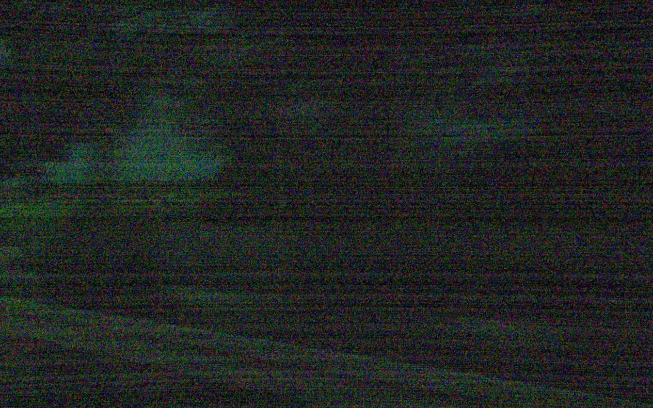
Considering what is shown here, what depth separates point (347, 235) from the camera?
16.5ft

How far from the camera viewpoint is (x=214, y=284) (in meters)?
15.5

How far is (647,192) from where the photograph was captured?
12.3ft

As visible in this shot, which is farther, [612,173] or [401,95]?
[401,95]

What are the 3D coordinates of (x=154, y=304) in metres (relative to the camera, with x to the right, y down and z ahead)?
(-2.58, 1.45, 7.52)

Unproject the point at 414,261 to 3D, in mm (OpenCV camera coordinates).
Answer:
(869, 551, 5029)

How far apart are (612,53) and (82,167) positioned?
748cm

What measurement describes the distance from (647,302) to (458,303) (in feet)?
26.3

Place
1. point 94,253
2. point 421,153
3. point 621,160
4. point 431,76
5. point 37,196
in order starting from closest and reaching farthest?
point 621,160, point 431,76, point 421,153, point 94,253, point 37,196

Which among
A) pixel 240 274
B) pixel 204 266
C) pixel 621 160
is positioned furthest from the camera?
pixel 204 266

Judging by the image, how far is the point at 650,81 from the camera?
12.7 ft

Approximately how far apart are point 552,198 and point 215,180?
4917 centimetres

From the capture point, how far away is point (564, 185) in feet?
13.9

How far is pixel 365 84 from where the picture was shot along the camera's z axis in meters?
5.62

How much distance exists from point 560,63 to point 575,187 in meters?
1.00

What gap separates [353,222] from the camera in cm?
508

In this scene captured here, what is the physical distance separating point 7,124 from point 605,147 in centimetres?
1272

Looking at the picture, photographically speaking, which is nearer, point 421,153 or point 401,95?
point 401,95

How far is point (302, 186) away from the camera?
545 centimetres

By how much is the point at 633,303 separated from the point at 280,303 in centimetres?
985

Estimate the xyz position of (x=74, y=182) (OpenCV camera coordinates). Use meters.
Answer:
(-4.17, -0.34, 8.30)

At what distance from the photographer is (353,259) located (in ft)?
17.8

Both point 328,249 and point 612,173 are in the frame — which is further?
point 328,249
